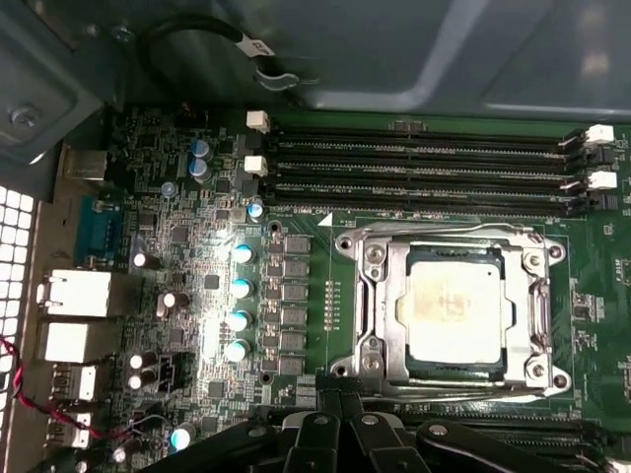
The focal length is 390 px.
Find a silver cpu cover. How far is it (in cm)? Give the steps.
Pixel: (452, 298)
Opposite edges: (355, 311), (550, 313)
Size in pixels = sqrt((550 - 355)^2 + (313 - 311)^2) = 195 px
Physical size ≈ 8.3 cm
Distance = focal length * physical size / size in pixels = 390 * 8.3 / 195 = 16.6 cm
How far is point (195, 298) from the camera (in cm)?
17.3
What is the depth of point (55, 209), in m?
0.150
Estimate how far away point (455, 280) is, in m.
0.166
